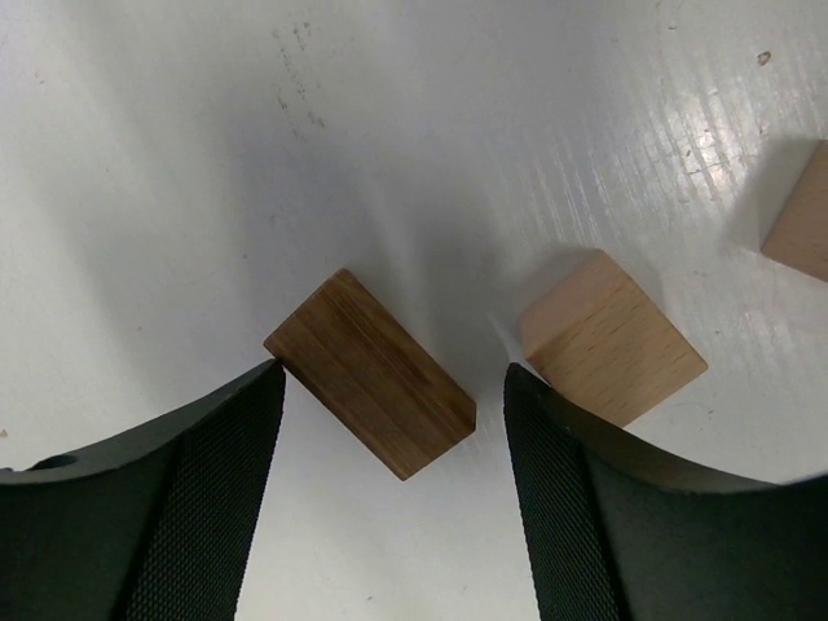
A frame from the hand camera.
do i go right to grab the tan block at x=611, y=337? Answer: yes
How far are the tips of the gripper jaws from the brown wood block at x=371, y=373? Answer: 0.5 in
